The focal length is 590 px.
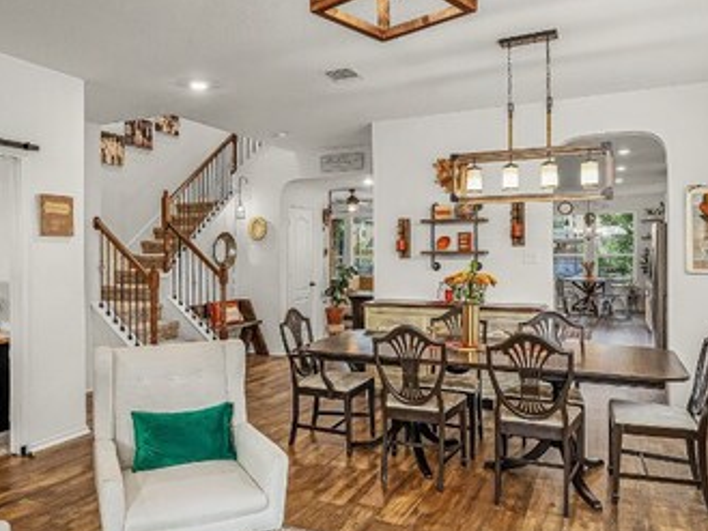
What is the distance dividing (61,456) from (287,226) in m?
5.19

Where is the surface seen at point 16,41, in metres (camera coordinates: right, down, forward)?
(-2.29, -1.51, 3.81)

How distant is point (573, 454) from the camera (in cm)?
373

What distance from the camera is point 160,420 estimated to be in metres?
2.77

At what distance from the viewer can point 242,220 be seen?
9.09 m

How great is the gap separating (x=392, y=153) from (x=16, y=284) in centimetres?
393

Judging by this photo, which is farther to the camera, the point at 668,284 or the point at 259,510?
the point at 668,284

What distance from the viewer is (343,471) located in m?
4.00

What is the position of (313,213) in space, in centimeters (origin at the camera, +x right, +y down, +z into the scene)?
(-71, -85, 965)

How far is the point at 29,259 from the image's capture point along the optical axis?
13.8ft

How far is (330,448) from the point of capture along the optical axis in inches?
177

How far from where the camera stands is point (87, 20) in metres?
3.49

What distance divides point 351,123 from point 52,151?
326 centimetres

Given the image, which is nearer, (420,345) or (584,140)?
(420,345)

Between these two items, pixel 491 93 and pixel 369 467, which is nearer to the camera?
pixel 369 467

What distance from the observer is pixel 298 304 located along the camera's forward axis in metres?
9.27

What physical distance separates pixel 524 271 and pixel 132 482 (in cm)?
451

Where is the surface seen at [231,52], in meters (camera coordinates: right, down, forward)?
(-0.89, -1.52, 4.16)

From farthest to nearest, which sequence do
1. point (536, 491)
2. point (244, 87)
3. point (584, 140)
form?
point (584, 140) → point (244, 87) → point (536, 491)

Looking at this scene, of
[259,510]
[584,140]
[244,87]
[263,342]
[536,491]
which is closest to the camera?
[259,510]

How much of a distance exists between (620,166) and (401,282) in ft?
19.2

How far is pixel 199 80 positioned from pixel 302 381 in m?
2.60

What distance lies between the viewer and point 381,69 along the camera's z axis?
471 cm
